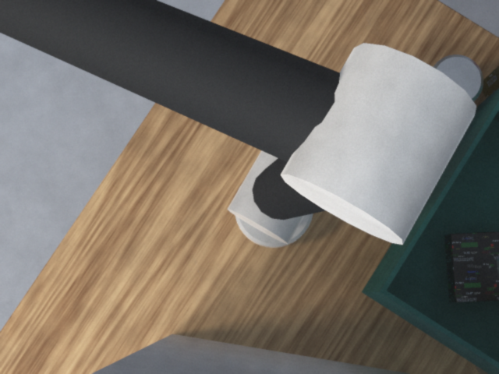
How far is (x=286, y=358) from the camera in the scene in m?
1.03

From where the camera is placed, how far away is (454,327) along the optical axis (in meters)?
1.14

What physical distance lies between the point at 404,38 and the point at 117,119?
31.04 inches

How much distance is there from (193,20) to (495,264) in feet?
2.32

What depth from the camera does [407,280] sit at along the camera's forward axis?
114.3 cm

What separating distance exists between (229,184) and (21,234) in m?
0.76

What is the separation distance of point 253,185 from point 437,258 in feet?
1.08

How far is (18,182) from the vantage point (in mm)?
1789

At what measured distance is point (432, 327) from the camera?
0.99 meters

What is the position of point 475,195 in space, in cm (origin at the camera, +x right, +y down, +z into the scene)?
(30.3, 1.2, 115.6)

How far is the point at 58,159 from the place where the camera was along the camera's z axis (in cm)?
179.4

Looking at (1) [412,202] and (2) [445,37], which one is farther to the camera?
(2) [445,37]

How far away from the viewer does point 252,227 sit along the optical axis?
1123 millimetres

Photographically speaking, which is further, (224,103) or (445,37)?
(445,37)

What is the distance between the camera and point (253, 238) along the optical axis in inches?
44.18

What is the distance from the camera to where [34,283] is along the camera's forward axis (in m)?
1.15

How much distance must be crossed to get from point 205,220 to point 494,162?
15.64 inches

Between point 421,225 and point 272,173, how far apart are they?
0.29 m

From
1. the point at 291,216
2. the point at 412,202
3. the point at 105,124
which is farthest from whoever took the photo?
the point at 105,124

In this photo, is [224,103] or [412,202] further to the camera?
[224,103]

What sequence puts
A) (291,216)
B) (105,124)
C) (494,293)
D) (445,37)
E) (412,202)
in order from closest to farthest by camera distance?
(412,202) → (291,216) → (494,293) → (445,37) → (105,124)

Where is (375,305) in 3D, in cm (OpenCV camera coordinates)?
(16.7, 15.7, 114.4)

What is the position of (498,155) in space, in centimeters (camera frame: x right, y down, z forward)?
(33.6, -4.3, 116.2)
